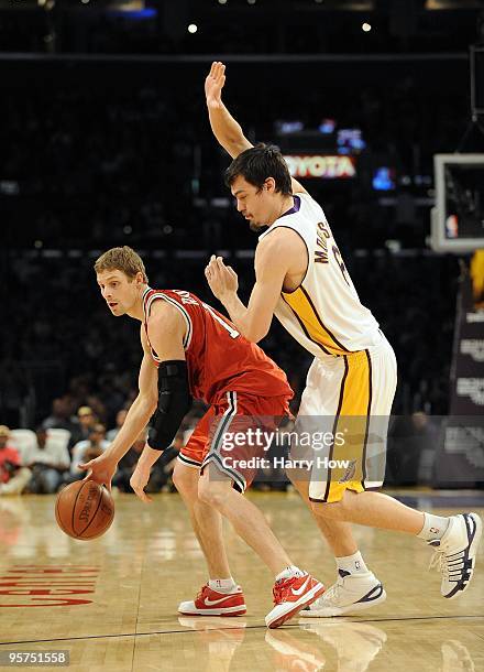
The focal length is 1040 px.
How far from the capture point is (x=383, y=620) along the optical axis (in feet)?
15.0

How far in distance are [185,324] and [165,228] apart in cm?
1551

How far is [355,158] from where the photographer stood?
18640 mm

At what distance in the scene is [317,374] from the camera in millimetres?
4707

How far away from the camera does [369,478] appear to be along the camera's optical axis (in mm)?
4566

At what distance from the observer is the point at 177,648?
4012 millimetres

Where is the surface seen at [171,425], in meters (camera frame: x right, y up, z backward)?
(-0.32, -0.40, -4.64)

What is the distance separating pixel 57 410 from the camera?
51.6 ft

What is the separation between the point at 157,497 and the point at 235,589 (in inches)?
330

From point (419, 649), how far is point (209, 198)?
55.1ft

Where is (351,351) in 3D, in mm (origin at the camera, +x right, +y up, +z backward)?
(481, -70, -4562)

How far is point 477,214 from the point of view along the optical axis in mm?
11506

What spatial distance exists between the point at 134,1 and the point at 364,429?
38.0 feet

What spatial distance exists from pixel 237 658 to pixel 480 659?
0.87 metres

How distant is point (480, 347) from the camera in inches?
506

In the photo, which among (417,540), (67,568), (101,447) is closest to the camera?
(67,568)

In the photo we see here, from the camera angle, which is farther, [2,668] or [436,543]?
[436,543]

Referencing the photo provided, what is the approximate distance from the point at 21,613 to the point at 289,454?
56.1 inches

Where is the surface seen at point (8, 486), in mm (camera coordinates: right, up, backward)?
(-3041, -1953, -13502)

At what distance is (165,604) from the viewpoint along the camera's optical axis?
5.16 m

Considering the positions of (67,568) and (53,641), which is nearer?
(53,641)

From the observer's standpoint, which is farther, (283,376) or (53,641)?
(283,376)

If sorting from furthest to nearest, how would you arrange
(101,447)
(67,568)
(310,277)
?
1. (101,447)
2. (67,568)
3. (310,277)
